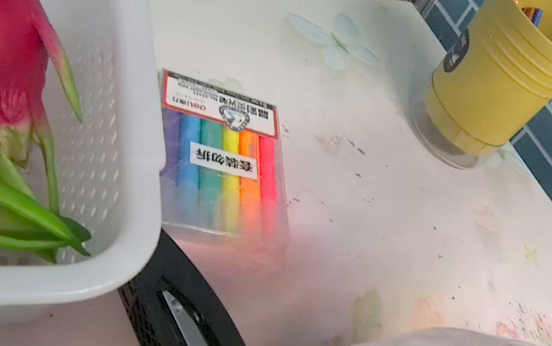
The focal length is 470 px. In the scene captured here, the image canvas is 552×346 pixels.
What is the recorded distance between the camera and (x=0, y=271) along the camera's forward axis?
0.562ft

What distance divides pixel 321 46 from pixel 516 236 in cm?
29.1

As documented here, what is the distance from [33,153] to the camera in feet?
1.061

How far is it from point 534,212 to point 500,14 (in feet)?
0.772

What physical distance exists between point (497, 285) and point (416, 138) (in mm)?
173

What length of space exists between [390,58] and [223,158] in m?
0.311

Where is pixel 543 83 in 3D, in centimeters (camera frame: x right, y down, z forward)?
(24.9, -7.6, 41.6)

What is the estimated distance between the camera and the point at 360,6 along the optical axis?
622 millimetres

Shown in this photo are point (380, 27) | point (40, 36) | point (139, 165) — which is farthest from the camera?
point (380, 27)

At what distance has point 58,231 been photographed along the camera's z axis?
22.8cm

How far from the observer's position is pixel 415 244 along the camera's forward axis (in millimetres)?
412

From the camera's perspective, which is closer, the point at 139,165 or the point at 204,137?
the point at 139,165

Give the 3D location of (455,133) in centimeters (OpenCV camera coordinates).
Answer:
(19.1, -3.7, 48.1)

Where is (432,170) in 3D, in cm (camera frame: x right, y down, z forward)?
(17.0, -0.1, 49.1)

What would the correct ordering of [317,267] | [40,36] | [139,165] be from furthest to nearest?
[317,267] → [40,36] → [139,165]

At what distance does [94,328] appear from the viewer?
273mm

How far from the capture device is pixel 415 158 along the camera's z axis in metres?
0.488

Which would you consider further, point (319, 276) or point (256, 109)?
point (256, 109)

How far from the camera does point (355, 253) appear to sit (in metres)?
0.378

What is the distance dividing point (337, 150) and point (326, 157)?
0.018 meters

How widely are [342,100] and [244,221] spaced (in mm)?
204

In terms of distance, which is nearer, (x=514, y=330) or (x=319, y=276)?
(x=319, y=276)

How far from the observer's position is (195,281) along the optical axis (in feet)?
0.915
